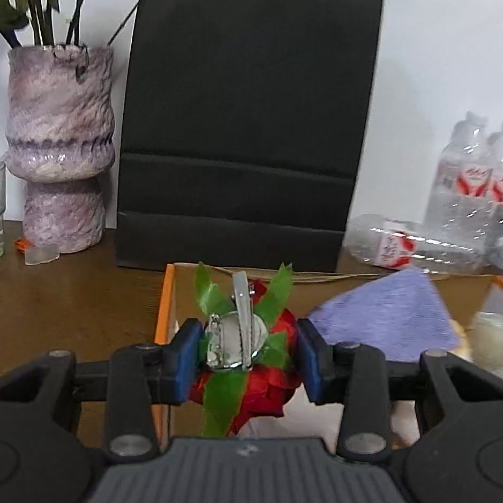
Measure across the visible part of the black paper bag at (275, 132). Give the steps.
Actual span ≈ 25.4 cm
Endpoints: (123, 115), (363, 143)
Span in the image = √((363 - 123)² + (143 - 115)²) = 242 px
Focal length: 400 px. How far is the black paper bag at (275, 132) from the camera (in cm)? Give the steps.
Distance from the camera = focal length · actual span / span in the image = 400 · 25.4 / 242 = 42.0 cm
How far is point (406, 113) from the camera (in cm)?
52.2
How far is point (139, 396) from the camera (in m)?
0.075
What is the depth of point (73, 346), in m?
0.308
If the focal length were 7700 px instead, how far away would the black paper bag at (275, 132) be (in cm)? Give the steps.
Distance from the camera = focal length · actual span / span in the image = 7700 · 25.4 / 242 = 808.2 cm
